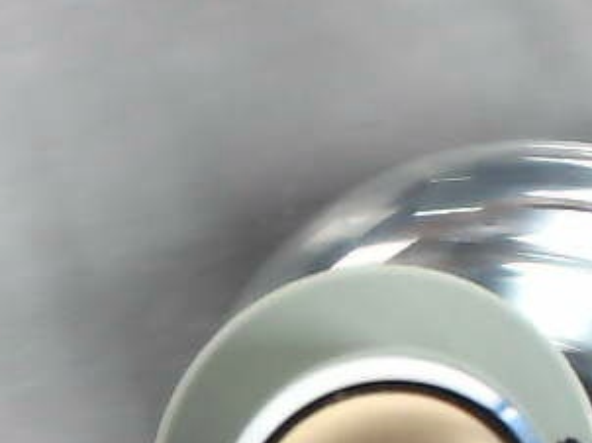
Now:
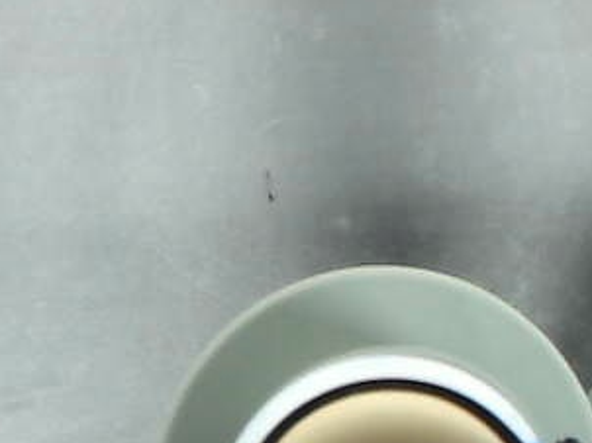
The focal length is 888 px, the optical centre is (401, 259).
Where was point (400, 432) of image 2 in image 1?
moved
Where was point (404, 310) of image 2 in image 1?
moved
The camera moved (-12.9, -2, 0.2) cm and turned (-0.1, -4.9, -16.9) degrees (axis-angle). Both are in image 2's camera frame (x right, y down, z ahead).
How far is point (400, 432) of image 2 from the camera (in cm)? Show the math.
Match in image 1: it moved, so can't triangulate
Depth by eye ≈ 10.6 cm
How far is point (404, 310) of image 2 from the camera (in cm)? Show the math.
Match in image 1: it moved, so can't triangulate
Depth by eye ≈ 12.4 cm
